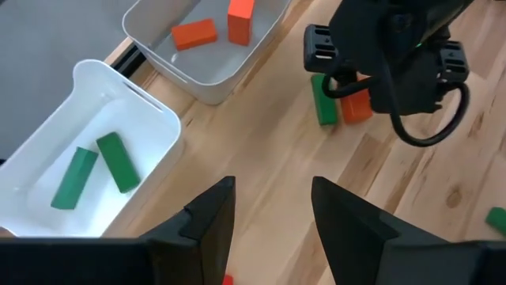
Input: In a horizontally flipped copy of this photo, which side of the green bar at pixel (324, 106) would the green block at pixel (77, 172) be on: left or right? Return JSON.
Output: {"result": "right"}
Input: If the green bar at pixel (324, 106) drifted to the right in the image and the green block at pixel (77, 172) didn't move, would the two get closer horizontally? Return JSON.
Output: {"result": "no"}
